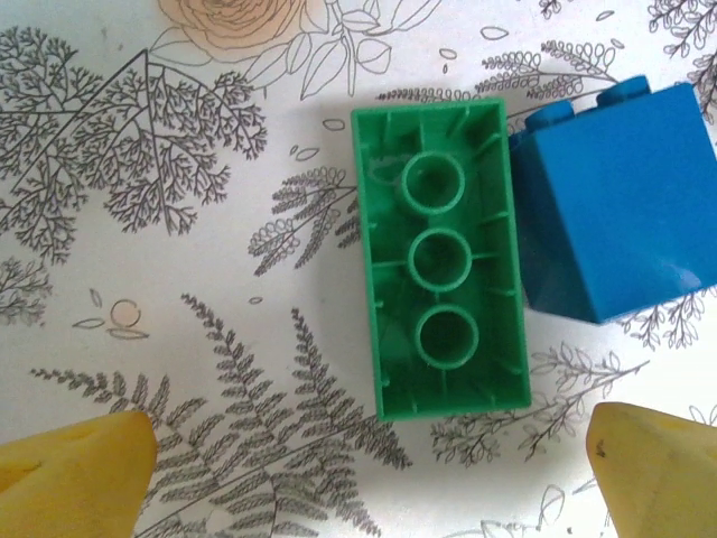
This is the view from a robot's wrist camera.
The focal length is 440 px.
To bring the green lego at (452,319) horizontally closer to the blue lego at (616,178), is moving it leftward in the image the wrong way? yes
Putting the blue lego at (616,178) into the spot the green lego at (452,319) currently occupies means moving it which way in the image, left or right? left
